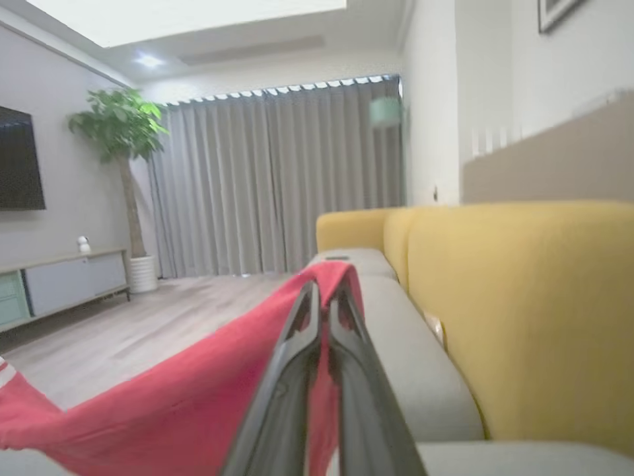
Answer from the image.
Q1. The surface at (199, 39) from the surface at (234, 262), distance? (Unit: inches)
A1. 90.6

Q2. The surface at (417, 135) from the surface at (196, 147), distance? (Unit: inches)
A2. 99.3

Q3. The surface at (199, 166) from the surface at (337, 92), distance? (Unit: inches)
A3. 70.4

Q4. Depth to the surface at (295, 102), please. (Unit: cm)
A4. 374.5

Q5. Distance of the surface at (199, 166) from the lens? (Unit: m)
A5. 3.928

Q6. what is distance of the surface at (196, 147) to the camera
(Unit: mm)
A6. 3916

